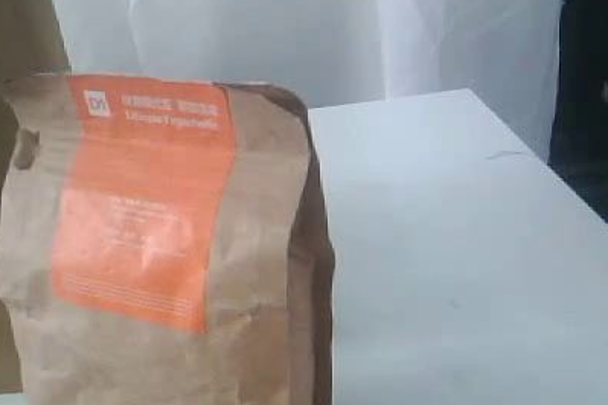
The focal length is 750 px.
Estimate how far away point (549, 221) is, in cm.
51.2
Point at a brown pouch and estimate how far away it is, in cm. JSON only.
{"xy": [165, 253], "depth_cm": 26.5}
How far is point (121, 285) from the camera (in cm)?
27.8
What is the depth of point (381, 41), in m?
0.777
